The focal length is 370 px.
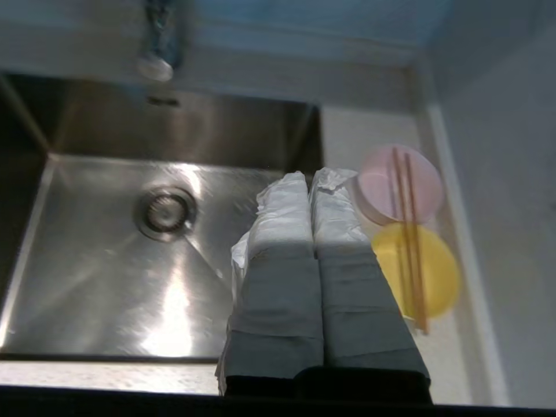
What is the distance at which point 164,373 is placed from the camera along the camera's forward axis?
401 millimetres

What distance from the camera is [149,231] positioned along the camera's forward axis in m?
0.69

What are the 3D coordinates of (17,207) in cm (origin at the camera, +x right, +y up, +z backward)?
(-44.6, 0.3, -62.2)

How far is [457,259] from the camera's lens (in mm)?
481

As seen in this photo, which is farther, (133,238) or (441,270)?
(133,238)

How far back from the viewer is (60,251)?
2.153 feet

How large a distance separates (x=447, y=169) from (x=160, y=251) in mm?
501

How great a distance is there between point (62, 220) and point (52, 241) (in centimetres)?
4.4

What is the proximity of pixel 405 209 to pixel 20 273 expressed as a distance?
0.63 metres

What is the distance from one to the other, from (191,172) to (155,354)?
36.1 centimetres

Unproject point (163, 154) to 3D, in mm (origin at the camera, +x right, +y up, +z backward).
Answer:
(-226, 107, -728)

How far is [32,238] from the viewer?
656mm

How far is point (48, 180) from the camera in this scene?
0.71 metres

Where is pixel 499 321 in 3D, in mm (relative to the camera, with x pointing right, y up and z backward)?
(255, -130, -429)

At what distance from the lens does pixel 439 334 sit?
461 mm

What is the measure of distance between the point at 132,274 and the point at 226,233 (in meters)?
0.18

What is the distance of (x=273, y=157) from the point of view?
73.7 cm

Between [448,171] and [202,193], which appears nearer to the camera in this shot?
[448,171]

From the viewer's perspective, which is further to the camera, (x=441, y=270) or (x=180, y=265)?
(x=180, y=265)

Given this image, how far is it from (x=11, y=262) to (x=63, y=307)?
0.12m

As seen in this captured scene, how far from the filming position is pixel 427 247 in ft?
1.58
